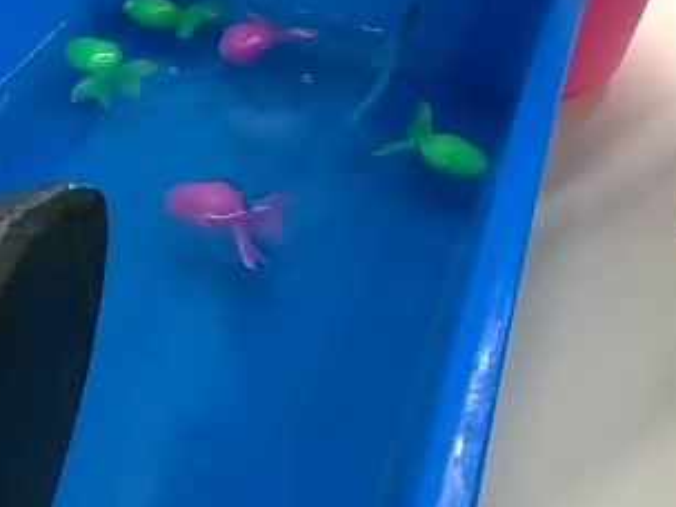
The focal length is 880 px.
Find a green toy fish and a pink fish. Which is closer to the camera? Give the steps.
Green toy fish: at (147, 7), depth ≈ 34.0 cm
Pink fish: at (212, 205), depth ≈ 25.5 cm
Comparison: 25.5 < 34.0
Closer: pink fish
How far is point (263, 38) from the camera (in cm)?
33.3
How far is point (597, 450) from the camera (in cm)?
22.0
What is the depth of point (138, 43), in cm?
33.3
